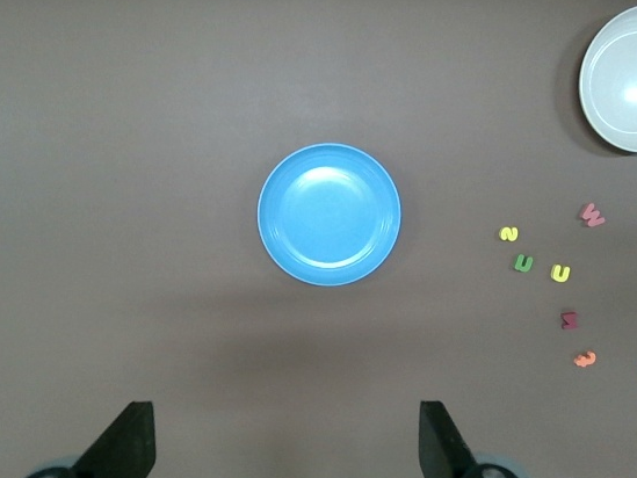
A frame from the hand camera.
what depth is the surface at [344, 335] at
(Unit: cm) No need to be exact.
The surface at [344, 335] sits about 67 cm away.
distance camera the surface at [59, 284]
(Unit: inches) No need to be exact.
Depth: 26 in.
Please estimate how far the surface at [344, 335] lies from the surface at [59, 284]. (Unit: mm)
Around 422 mm.
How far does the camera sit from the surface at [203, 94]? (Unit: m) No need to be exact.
Close to 0.62 m.
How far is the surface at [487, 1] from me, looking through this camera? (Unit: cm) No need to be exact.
Depth: 62 cm.
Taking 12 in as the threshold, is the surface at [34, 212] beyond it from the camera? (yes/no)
yes
